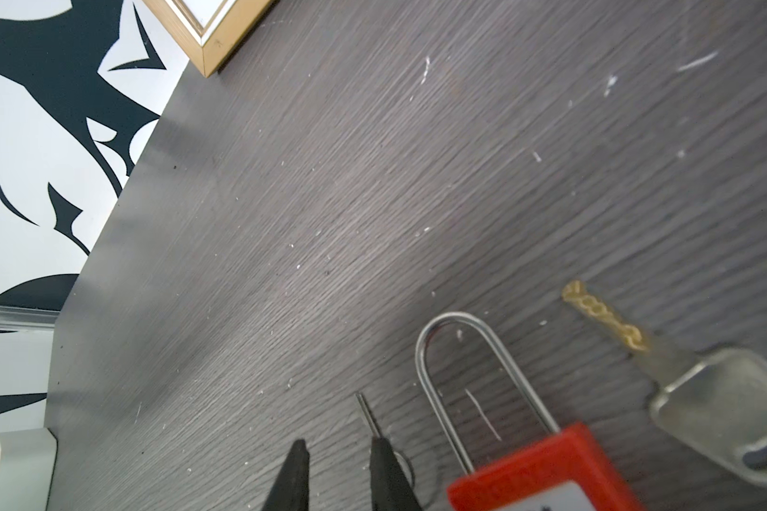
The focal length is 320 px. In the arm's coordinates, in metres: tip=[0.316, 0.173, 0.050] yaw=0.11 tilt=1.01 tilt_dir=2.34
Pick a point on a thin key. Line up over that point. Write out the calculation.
Thin key: at (359, 396)
Where the gripper would land: (407, 435)
Offset right in the picture ≈ -0.023 m
Offset up in the picture ≈ 0.013 m
Picture right, in the arm's axes = (cos(yaw), sin(yaw)) = (cos(0.11), sin(0.11)) = (0.994, 0.110)
Picture up, in the arm's axes = (-sin(yaw), cos(yaw)) = (-0.110, 0.994)
Move = offset right × picture right + offset up × picture up = -0.023 × (0.994, 0.110) + 0.013 × (-0.110, 0.994) = (-0.024, 0.010) m
Target = tip + move = (0.316, 0.173) + (-0.024, 0.010) = (0.292, 0.183) m
Distance to move = √((-0.024)² + 0.010²) = 0.026 m
Already lined up (within 0.02 m)? 0.026 ≥ 0.02, so no
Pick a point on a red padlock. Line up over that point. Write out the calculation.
Red padlock: at (548, 501)
Where the gripper would land: (407, 435)
Offset right in the picture ≈ 0.050 m
Offset up in the picture ≈ -0.004 m
Picture right, in the arm's axes = (cos(yaw), sin(yaw)) = (cos(0.11), sin(0.11)) = (0.994, 0.110)
Picture up, in the arm's axes = (-sin(yaw), cos(yaw)) = (-0.110, 0.994)
Move = offset right × picture right + offset up × picture up = 0.050 × (0.994, 0.110) + (-0.004) × (-0.110, 0.994) = (0.050, 0.002) m
Target = tip + move = (0.316, 0.173) + (0.050, 0.002) = (0.366, 0.175) m
Distance to move = √(0.050² + 0.002²) = 0.050 m
Already lined up (within 0.02 m)? 0.050 ≥ 0.02, so no
